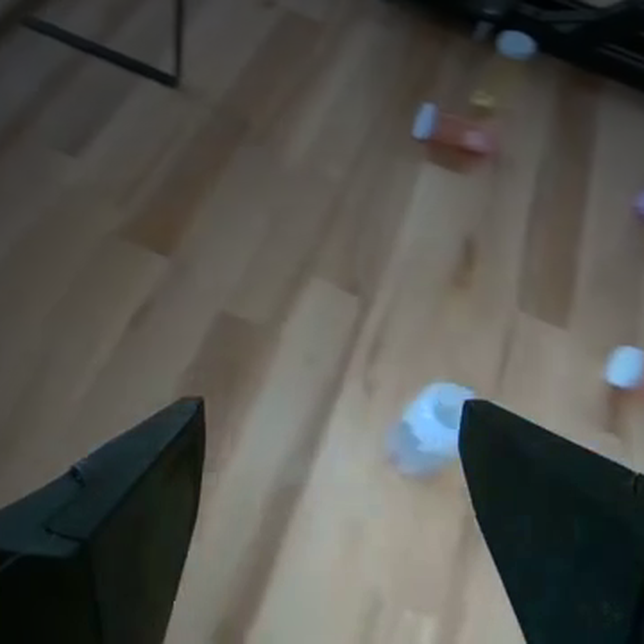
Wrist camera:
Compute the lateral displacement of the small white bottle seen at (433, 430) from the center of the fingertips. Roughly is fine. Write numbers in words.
right six centimetres

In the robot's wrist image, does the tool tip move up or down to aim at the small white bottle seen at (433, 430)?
down

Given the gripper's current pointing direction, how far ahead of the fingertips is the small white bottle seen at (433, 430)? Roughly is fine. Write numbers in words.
fifteen centimetres

